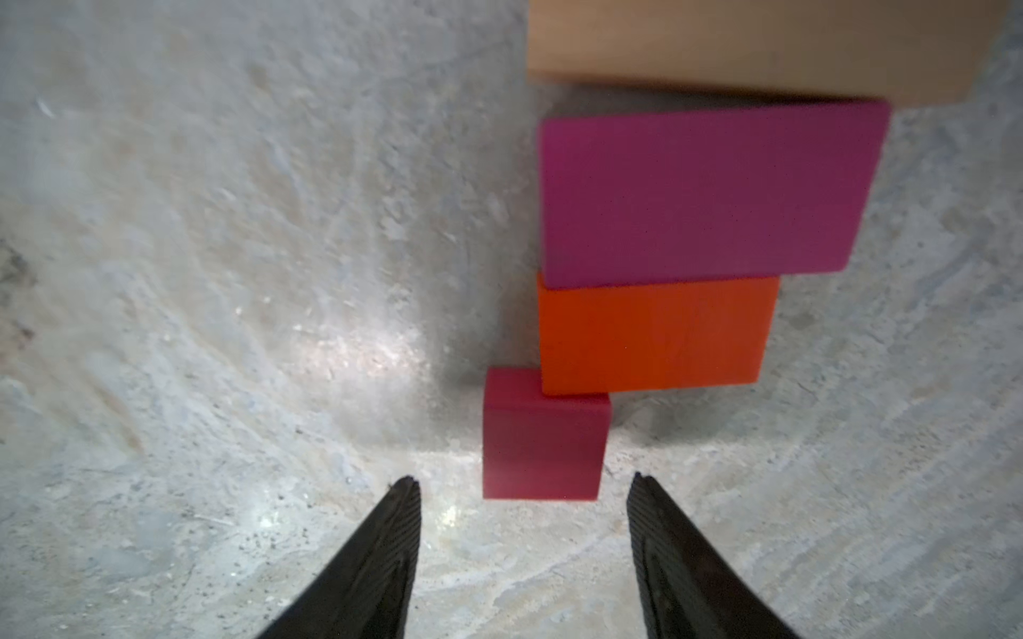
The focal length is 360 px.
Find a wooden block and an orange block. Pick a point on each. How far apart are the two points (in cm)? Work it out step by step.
Wooden block: pixel (903, 51), depth ≈ 6.3 cm
Orange block: pixel (658, 336), depth ≈ 7.9 cm
Gap across the image ≈ 6.0 cm
Depth gap = 7.9 − 6.3 = 1.6 cm
Total distance = √(gap across the image² + depth gap²) = √(6.0² + 1.6²) = 6.2 cm
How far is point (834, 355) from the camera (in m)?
0.10
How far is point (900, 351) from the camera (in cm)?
10.4
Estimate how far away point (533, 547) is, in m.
0.12
